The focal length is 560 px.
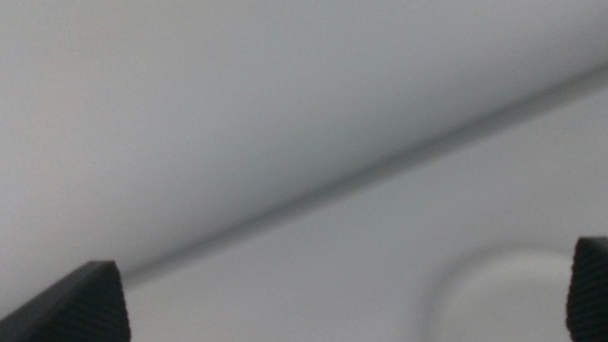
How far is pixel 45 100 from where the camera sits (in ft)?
1.470

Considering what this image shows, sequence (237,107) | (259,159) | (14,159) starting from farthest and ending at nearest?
(259,159)
(237,107)
(14,159)

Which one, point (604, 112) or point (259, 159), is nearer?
point (259, 159)

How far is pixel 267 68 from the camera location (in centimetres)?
51.2

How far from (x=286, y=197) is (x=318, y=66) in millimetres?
169

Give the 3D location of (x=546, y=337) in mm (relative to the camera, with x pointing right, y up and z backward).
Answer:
(200, -138, -464)

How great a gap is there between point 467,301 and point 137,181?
0.322m

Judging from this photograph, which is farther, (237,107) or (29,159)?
(237,107)

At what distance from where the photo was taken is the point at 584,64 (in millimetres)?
672

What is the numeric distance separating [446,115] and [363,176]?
118 millimetres

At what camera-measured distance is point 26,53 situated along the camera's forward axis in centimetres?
41.8

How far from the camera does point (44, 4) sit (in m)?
0.403

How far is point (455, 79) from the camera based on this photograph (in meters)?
0.610

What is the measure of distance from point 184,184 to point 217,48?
0.497 ft

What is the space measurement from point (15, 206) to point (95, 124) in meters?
0.105

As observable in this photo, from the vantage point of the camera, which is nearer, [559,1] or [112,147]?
[112,147]

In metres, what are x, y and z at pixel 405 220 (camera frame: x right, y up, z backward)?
(0.106, -0.052, -0.592)

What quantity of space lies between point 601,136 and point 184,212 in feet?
1.557

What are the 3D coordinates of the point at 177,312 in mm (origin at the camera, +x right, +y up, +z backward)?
(-118, -133, -542)

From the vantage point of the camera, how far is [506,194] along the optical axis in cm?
59.8

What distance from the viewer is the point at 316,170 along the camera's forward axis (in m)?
0.625

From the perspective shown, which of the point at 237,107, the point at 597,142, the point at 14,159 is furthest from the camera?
the point at 597,142

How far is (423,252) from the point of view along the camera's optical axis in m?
0.556
